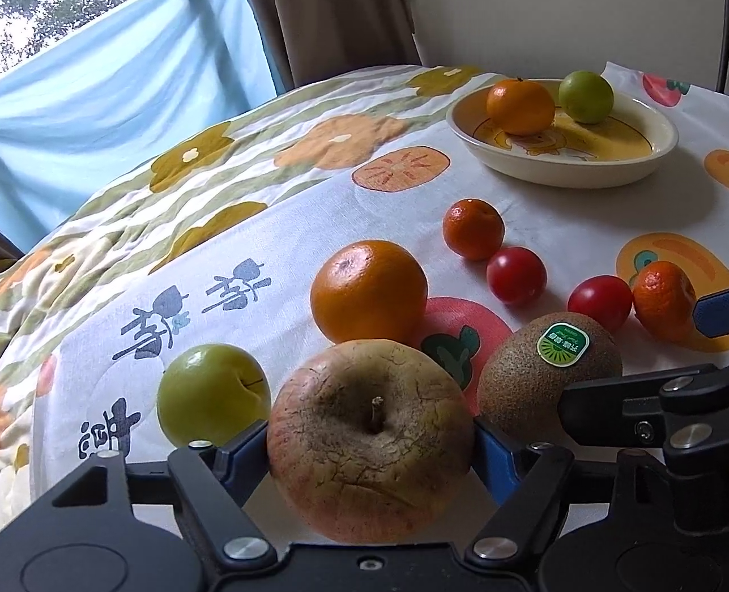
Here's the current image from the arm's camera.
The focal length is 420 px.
[request] Let me know the depth of pixel (x=217, y=197). Give it in cm.
[reply] 81
[request] What's the distance from my viewpoint to pixel (x=367, y=512)? Give it in cm.
[reply] 11
[request] I'm trying to tell which is farther from the camera, pixel (x=54, y=156) or pixel (x=122, y=514).
[reply] pixel (x=54, y=156)
